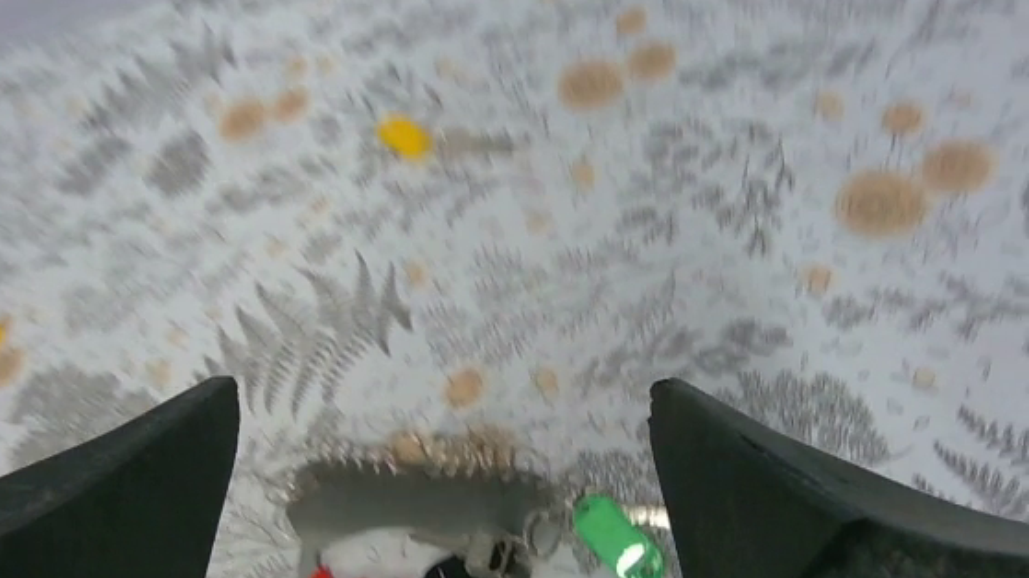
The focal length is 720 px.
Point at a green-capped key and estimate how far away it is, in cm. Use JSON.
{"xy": [606, 529], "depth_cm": 33.5}
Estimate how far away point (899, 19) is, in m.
0.401
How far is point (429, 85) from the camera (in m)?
0.495
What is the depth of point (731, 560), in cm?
10.8
